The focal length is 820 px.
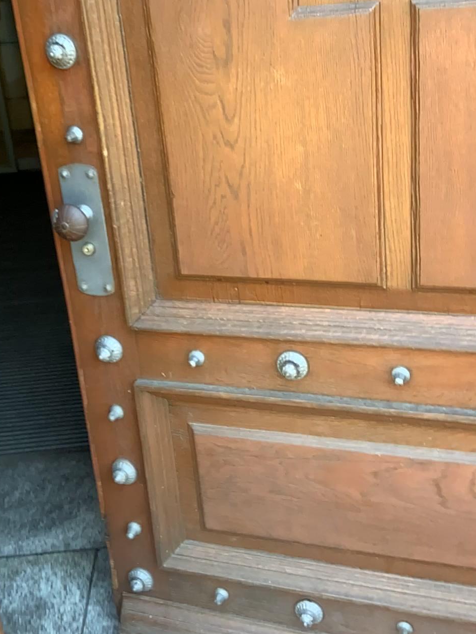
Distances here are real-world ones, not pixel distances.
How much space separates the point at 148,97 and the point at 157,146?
91mm

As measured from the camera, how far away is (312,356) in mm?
1537

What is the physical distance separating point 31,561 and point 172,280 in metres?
1.10

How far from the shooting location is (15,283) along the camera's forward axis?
4283 millimetres

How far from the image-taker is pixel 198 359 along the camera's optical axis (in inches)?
64.7

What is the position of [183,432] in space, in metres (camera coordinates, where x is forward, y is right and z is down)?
(1.75, -0.12, 0.24)

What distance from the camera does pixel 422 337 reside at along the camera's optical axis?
1.46 m

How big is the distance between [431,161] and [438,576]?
2.78ft

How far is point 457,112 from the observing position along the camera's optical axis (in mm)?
1274

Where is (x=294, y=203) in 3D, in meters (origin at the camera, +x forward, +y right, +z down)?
(1.43, 0.10, -0.20)

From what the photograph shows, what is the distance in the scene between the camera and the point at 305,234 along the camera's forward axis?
1445 mm

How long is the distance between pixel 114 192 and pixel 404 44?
0.60 metres

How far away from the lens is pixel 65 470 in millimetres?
2685

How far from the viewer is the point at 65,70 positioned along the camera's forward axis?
1.45 metres

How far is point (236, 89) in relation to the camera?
1.38m

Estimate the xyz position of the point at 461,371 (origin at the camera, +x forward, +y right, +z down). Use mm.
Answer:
(1450, 391, 94)

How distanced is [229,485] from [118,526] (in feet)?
1.06

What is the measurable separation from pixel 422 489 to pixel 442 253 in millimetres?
480
